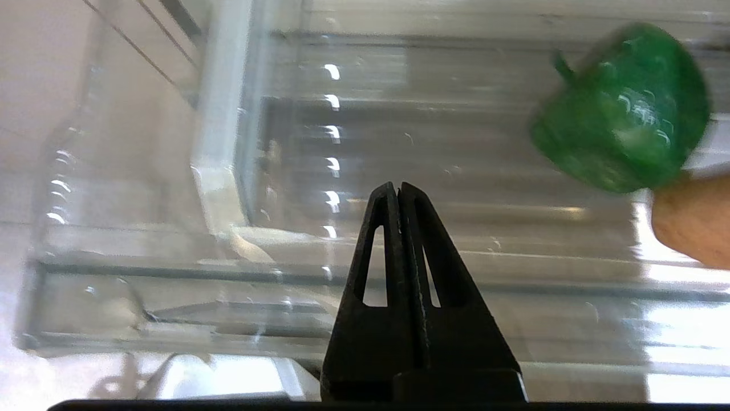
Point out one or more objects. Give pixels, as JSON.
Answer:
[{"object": "ribbed floor", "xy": [455, 171]}]

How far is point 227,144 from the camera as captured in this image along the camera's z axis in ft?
0.668
